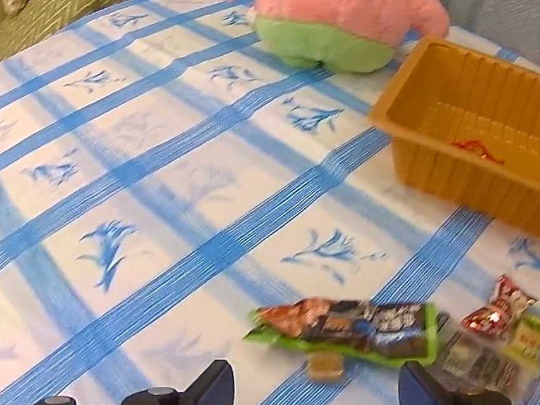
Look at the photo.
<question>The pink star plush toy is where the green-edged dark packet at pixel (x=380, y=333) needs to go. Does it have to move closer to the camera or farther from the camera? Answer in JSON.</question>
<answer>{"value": "farther"}</answer>
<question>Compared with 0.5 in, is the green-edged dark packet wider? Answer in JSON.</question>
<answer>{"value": true}</answer>
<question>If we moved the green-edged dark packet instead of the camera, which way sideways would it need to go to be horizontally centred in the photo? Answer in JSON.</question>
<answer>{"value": "left"}</answer>
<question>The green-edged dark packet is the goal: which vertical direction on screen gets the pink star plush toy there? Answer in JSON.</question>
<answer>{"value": "down"}</answer>
